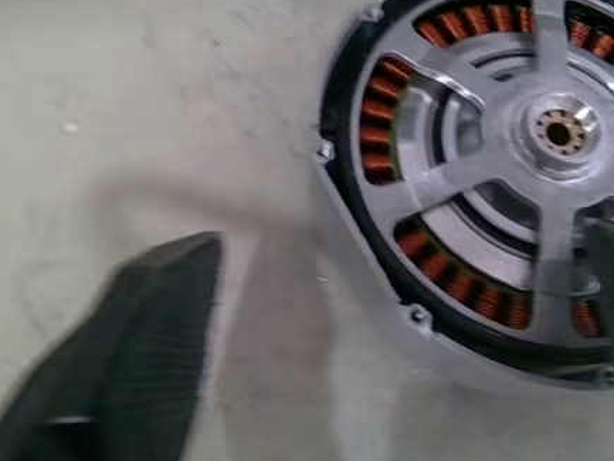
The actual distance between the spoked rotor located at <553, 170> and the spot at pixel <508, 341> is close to 1.4 inches.
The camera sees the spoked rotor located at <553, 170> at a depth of 4.4 inches.
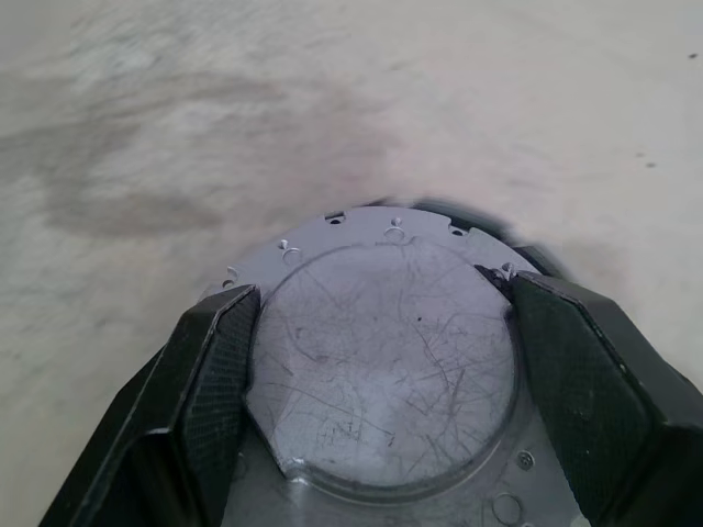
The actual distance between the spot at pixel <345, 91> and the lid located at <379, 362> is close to 6.0 inches.
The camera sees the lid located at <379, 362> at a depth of 3.6 inches.
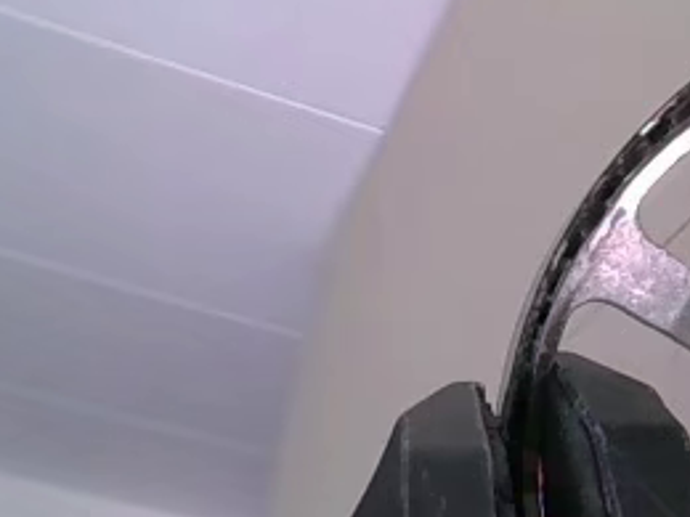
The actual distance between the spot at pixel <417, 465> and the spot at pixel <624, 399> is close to 0.7 inches.
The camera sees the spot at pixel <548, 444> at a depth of 3.2 inches.
